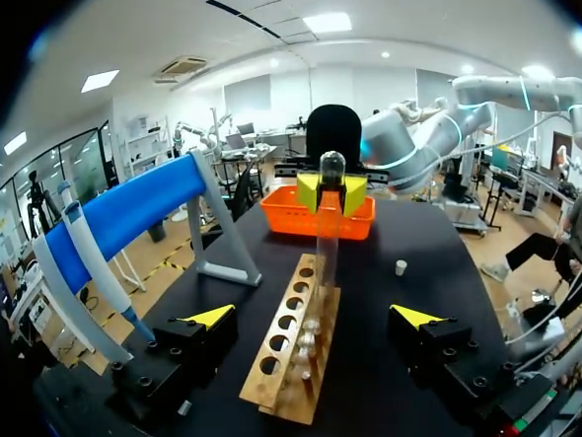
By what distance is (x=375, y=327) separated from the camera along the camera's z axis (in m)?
0.28

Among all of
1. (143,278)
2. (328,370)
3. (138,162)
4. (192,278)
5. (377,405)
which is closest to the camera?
(377,405)

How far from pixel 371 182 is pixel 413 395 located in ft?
0.95

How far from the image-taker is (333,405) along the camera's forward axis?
0.590 feet

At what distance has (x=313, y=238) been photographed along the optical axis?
0.54 m

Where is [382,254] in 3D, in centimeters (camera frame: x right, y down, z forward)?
(20.9, 8.1, 44.5)

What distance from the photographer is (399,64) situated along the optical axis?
3369 mm

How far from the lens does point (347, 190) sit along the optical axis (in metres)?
0.15

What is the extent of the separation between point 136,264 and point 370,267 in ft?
7.92

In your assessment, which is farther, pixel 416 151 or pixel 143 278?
pixel 143 278

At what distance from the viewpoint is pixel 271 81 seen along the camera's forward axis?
4.73 metres

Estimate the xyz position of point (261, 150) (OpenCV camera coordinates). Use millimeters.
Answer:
(-319, -728, 2151)

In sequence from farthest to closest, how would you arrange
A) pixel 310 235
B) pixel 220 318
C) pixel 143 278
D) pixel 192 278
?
pixel 143 278 → pixel 310 235 → pixel 192 278 → pixel 220 318

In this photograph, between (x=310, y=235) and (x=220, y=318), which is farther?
(x=310, y=235)

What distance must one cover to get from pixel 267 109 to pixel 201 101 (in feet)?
6.49

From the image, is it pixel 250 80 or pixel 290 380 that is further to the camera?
pixel 250 80

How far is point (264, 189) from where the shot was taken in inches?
127.34

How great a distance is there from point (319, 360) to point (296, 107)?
556.3 cm

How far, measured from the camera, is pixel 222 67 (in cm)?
335.2

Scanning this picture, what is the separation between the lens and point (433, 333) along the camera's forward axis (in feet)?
0.19

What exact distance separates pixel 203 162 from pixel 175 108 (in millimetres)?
5502

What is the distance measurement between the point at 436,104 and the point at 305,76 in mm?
4273

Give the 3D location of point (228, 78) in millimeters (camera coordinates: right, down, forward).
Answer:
(-1705, -3646, 4391)
